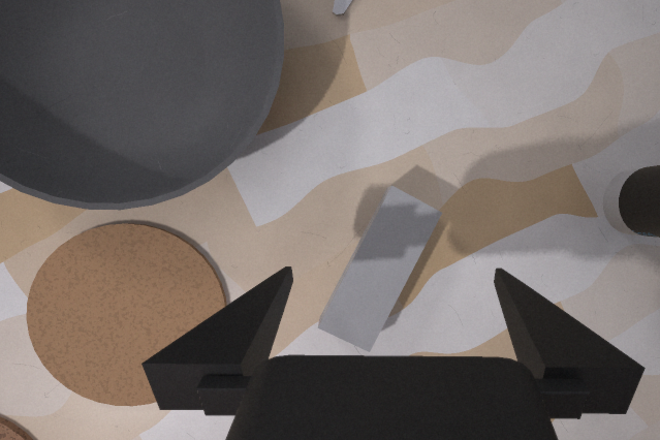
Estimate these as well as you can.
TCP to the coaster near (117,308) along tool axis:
1.7 centimeters.
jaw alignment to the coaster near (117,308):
15.3 centimeters to the left, 3.5 centimeters down.
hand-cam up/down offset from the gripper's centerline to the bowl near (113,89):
7.3 centimeters up.
